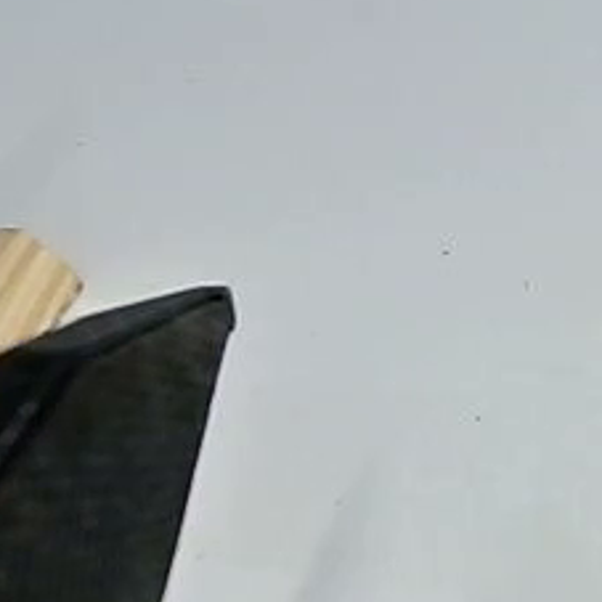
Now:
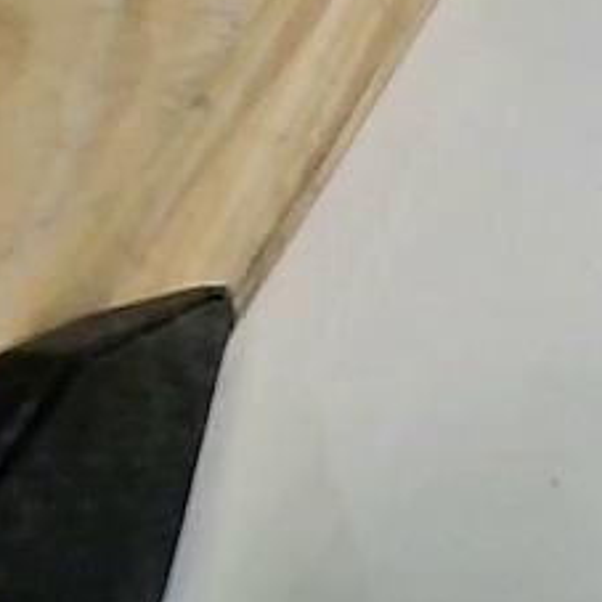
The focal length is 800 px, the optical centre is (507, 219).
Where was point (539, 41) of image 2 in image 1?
hidden
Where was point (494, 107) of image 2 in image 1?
hidden
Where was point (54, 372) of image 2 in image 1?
on the gripper
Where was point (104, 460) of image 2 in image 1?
on the gripper
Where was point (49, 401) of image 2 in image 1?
on the gripper
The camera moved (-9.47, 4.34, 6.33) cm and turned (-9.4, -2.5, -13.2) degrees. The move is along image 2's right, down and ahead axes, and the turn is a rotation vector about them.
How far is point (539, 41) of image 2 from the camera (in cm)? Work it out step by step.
In image 1: hidden, so can't triangulate
Estimated depth ≈ 14.1 cm
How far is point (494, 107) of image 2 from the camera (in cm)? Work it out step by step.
In image 1: hidden, so can't triangulate
Estimated depth ≈ 13.2 cm
